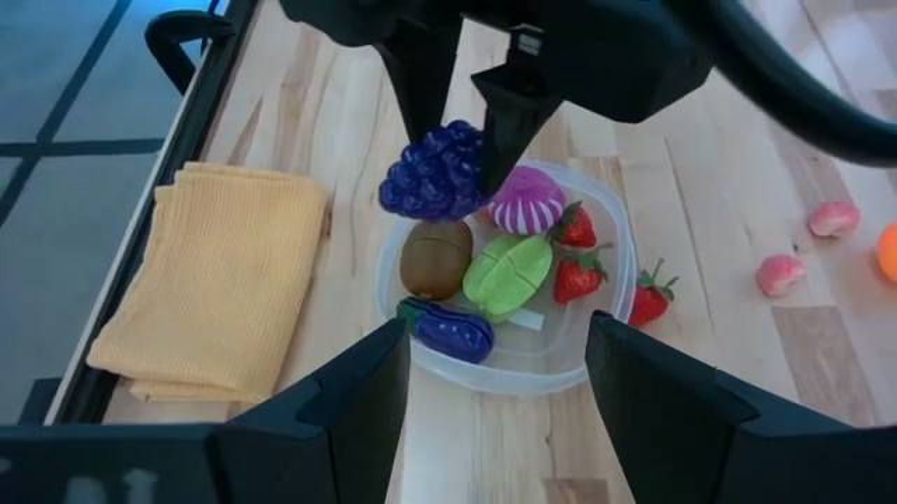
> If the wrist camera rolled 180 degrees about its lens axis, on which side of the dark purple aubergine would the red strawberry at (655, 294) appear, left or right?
Left
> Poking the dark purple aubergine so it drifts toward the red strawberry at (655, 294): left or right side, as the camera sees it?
Left
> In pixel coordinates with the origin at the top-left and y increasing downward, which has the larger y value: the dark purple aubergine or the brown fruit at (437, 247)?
The dark purple aubergine
